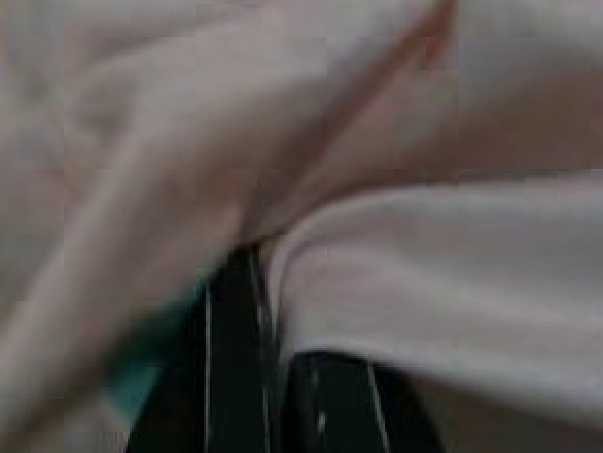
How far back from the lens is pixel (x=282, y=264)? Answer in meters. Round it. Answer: 0.09 meters
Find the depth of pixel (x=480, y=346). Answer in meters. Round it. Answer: 0.08 meters
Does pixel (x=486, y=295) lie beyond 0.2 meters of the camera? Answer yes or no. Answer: No
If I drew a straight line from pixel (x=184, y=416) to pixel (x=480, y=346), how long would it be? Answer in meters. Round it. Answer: 0.03 meters
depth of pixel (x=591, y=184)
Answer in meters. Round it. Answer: 0.10 meters
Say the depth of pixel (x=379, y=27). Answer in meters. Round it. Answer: 0.09 meters
